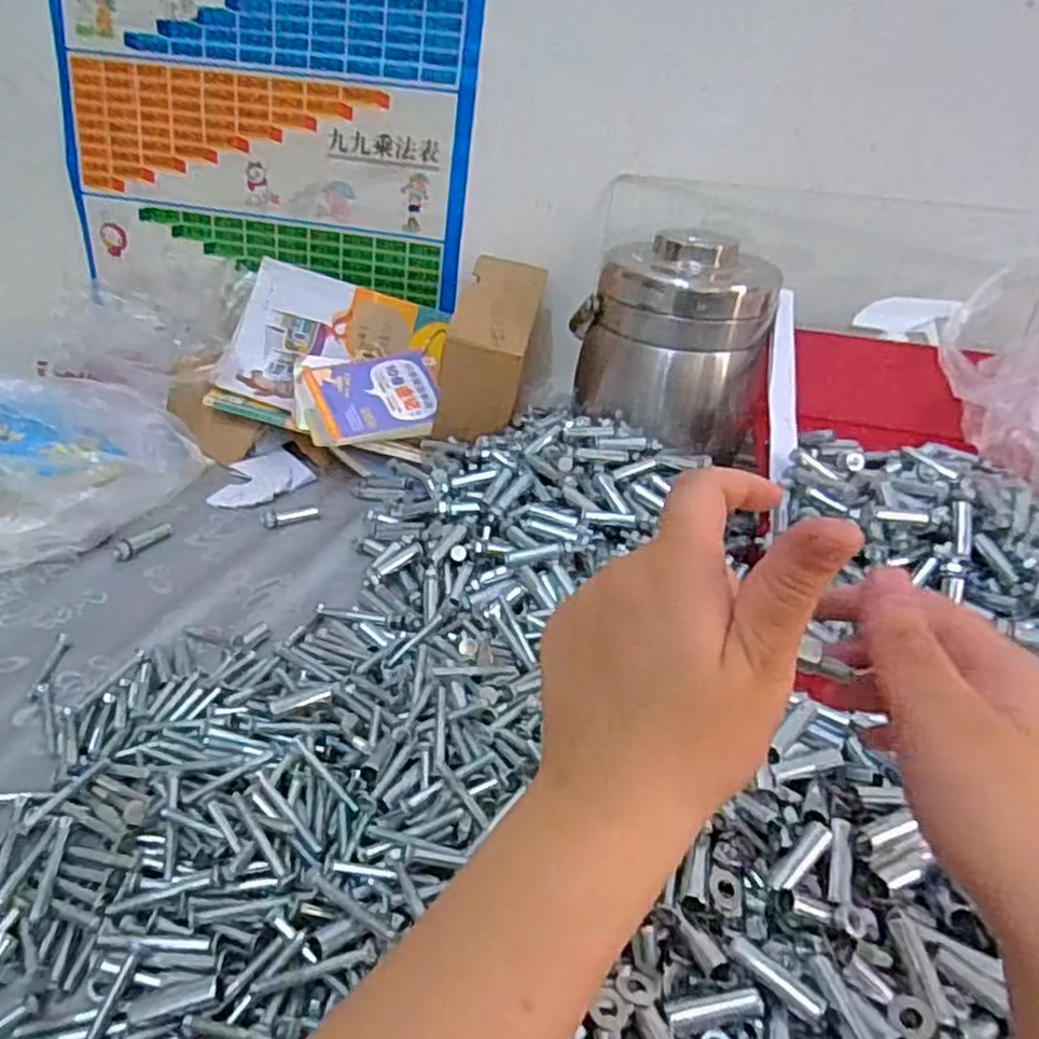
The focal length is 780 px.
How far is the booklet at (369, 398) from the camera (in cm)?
75.4
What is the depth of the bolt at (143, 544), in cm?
64.4
